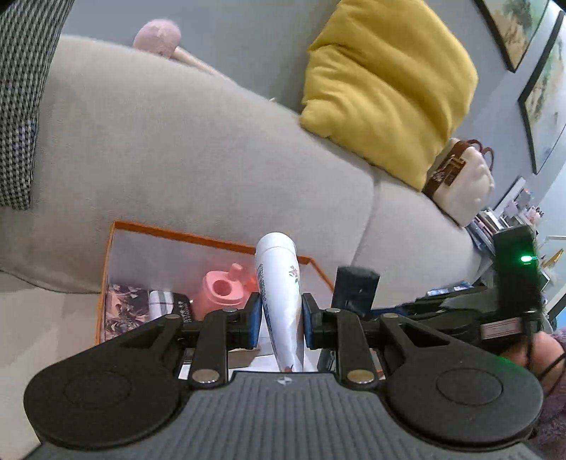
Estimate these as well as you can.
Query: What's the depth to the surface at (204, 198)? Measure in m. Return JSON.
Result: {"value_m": 0.328}
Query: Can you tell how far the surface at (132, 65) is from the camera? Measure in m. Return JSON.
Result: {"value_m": 0.230}
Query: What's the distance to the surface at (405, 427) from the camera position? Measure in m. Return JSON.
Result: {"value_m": 0.041}
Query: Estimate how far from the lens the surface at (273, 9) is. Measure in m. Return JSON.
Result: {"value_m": 0.345}
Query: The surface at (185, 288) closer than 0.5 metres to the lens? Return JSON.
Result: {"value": true}
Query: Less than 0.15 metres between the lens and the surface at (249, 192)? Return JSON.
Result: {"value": false}
